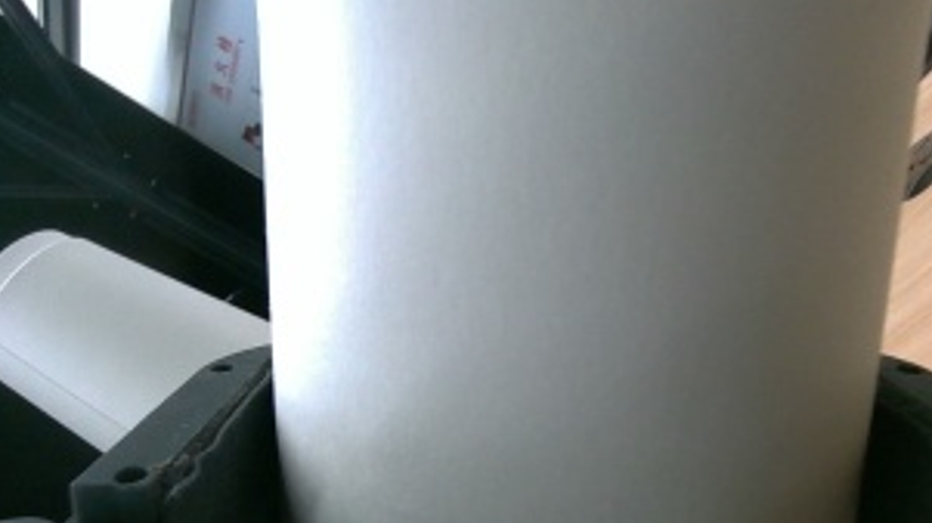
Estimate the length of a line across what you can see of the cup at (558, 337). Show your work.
Real span ≈ 6.6 cm
Edge pixels: (274, 337), (880, 337)
Span in the image = 880 - 274 = 606 px
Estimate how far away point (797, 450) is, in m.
0.068
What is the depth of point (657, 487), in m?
0.064
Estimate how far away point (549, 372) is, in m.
0.061
